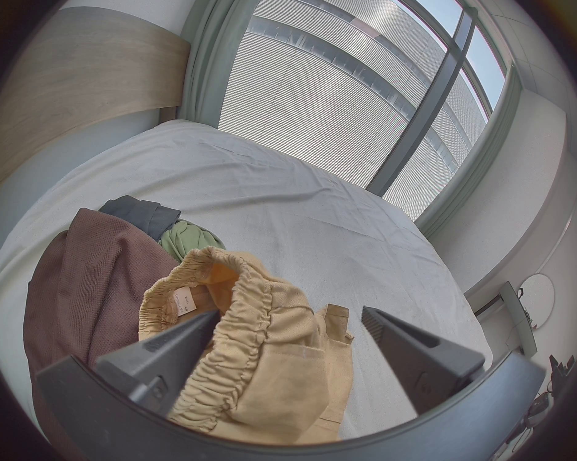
Give me the depth of the point at <306, 136>.
Answer: 40.2 inches
Give me the depth of the point at <334, 124>.
Answer: 38.4 inches
Give me the depth of the point at <426, 277>.
Answer: 21.1 inches
Give me the depth of the point at <161, 300>.
Answer: 5.0 inches
